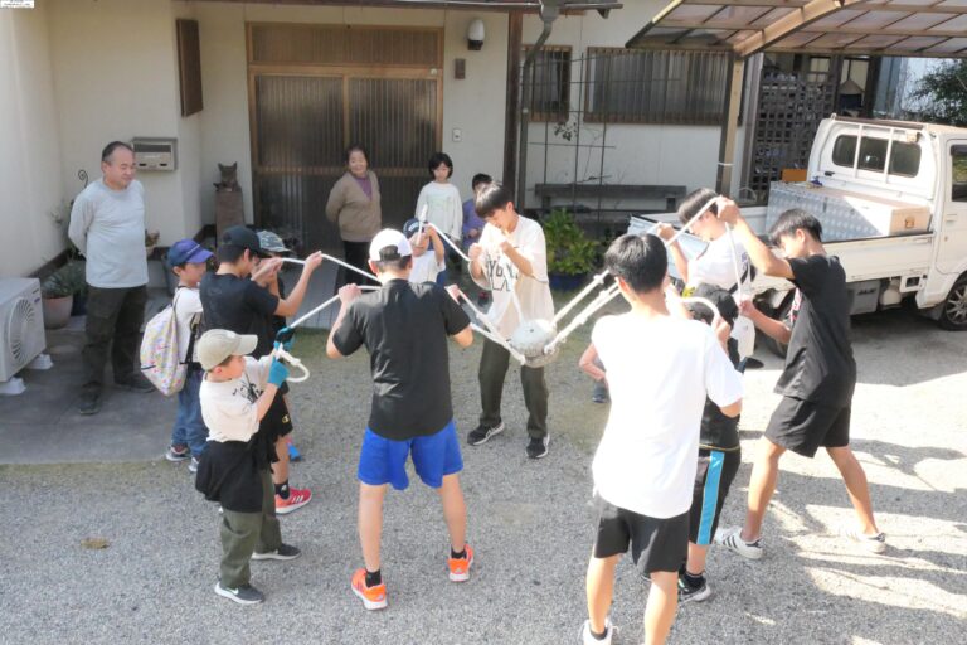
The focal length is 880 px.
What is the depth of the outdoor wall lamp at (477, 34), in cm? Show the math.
Edge pixels: (476, 18), (475, 51)
Actual size ≈ 34.3 cm
Size in pixels = √((476 − 475)² + (51 − 18)²) = 33 px
Distance = focal length × actual size / size in pixels = 880 × 34.3 / 33 = 914.7 cm
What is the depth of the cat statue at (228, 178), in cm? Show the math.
Edge pixels: (235, 161), (235, 191)
Actual size ≈ 31.7 cm
Size in pixels = 191 − 161 = 30 px
Distance = focal length × actual size / size in pixels = 880 × 31.7 / 30 = 929.9 cm
